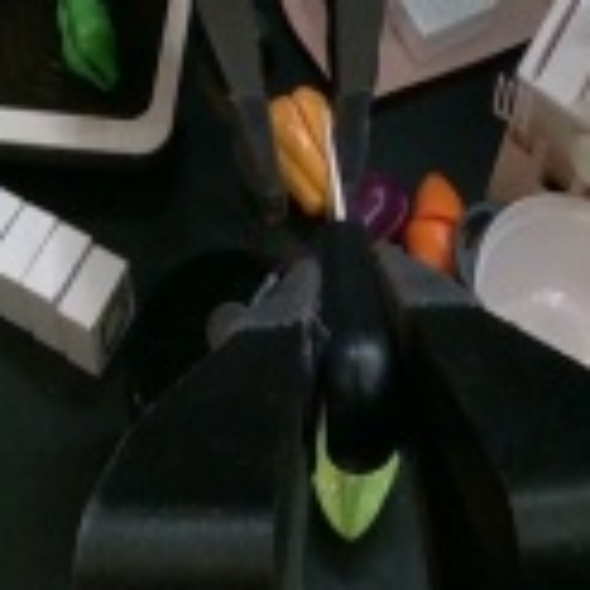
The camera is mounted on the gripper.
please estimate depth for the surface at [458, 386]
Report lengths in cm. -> roughly 9.5 centimetres
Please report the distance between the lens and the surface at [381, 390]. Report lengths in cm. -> roughly 11.0 centimetres
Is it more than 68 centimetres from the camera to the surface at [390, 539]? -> nope
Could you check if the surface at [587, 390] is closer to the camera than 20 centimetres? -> yep
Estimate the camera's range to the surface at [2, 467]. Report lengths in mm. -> roughly 388 millimetres
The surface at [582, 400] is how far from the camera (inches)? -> roughly 3.5 inches
